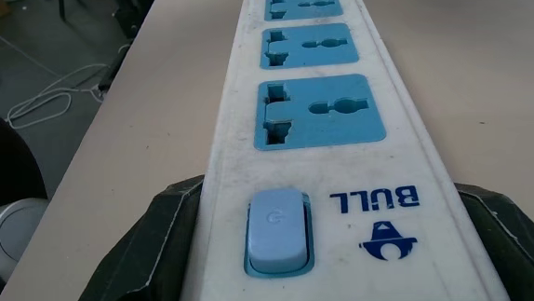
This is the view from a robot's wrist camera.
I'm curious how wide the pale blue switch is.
1.0 cm.
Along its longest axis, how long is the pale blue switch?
1.6 cm.
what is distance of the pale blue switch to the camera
6.4 cm.
